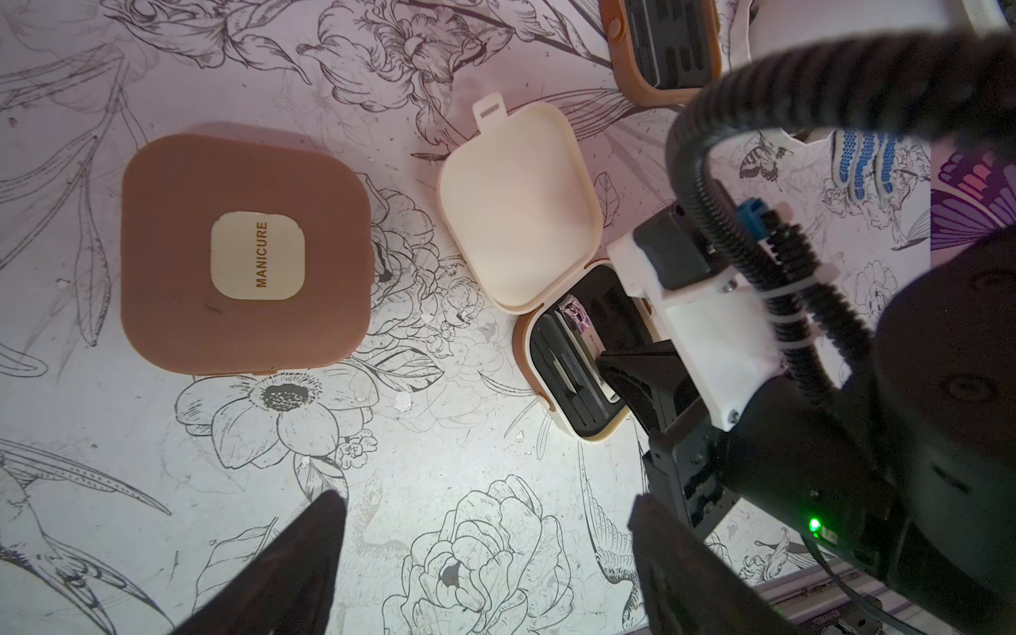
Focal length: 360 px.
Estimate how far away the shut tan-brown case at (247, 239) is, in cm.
17.0
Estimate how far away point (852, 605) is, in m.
0.399
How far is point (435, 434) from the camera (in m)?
0.237
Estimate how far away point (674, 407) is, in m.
0.177
